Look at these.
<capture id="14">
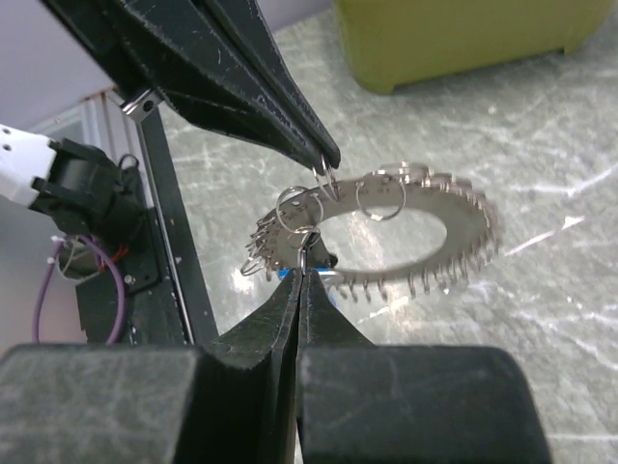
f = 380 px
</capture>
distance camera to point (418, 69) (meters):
0.503
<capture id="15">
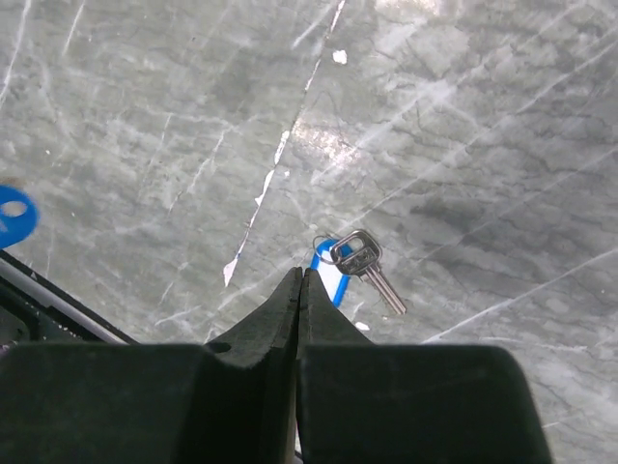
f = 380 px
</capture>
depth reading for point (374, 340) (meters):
0.220
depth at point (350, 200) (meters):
0.192
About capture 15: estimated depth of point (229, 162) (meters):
0.207
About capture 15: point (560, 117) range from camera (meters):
0.148
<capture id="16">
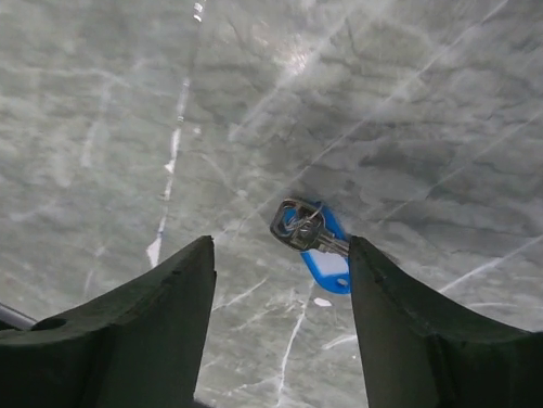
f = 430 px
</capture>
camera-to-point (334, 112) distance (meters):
0.148
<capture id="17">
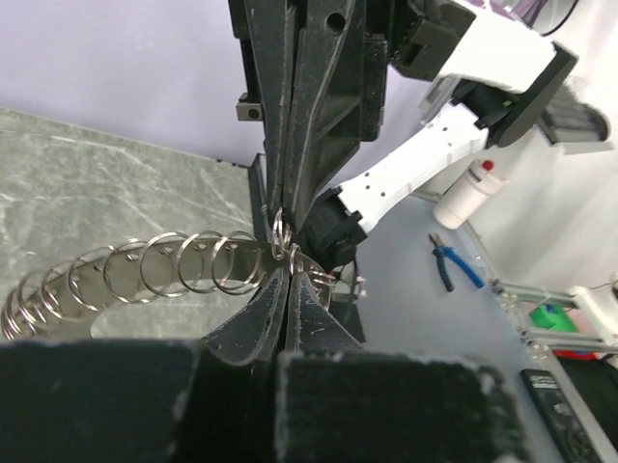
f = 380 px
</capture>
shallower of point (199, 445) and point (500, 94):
point (199, 445)
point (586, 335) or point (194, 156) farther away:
point (586, 335)
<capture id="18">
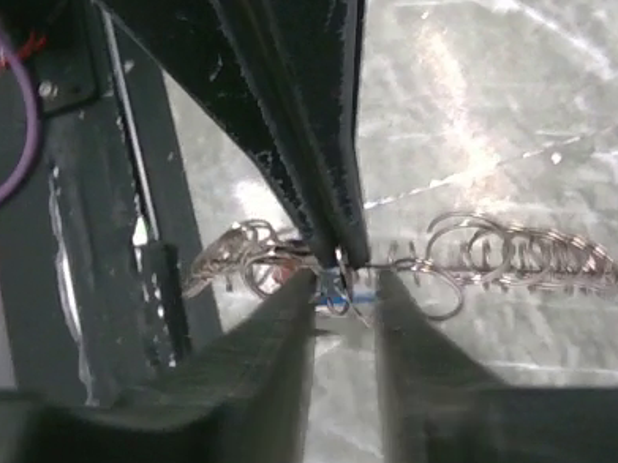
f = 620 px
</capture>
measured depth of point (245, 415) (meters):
0.069
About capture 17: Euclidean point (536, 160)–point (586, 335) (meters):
0.489
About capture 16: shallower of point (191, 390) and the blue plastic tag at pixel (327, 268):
point (191, 390)
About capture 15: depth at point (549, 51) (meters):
0.141
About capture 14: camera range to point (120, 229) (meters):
0.479
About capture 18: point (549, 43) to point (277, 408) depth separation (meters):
0.338
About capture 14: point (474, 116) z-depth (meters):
0.503
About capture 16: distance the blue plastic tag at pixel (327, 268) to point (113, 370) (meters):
0.126
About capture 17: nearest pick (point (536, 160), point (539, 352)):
point (539, 352)
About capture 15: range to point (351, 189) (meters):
0.189
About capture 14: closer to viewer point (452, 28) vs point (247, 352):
point (247, 352)
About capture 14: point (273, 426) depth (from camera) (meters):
0.062
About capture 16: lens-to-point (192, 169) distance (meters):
0.183
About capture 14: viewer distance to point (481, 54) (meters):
0.490
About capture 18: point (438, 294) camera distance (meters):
0.412
